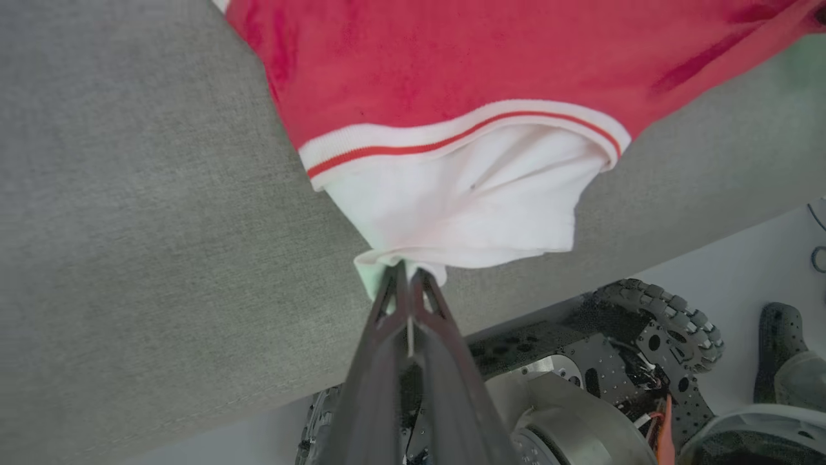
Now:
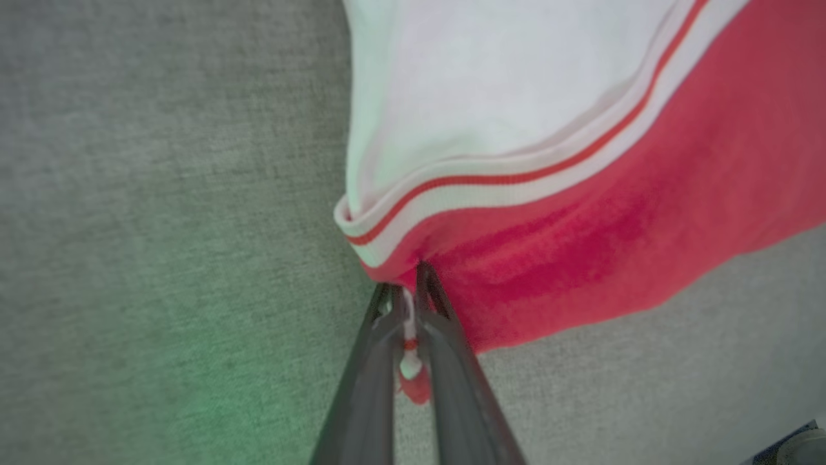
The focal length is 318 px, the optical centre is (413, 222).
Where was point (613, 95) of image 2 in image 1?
out of view
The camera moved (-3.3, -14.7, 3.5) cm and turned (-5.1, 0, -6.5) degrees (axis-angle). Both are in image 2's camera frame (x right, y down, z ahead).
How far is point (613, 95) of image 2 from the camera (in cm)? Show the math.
Same point in image 1: out of view, so can't triangulate
Depth by eye ≈ 9.2 cm
